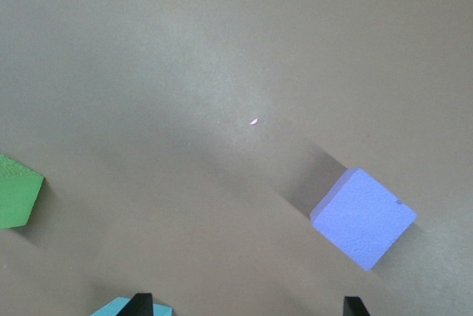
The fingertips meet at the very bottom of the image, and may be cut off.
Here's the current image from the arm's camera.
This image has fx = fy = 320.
If the gripper were to line up with the green cube near [21, 183], would it shift left or right? Answer: That's left.
what in-plane offset gets the end effector aligned with the light blue block near [360, 215] in the wrist cam view Answer: 82 millimeters to the right and 34 millimeters up, then it's aligned.
In the hand cam, gripper up or down to aim squarely at the green cube near [21, 183]? Answer: Needs to go up.
Does the TCP fall short of the light blue block near [360, 215] after 50 millimeters along its heading? Answer yes or no. Answer: Yes
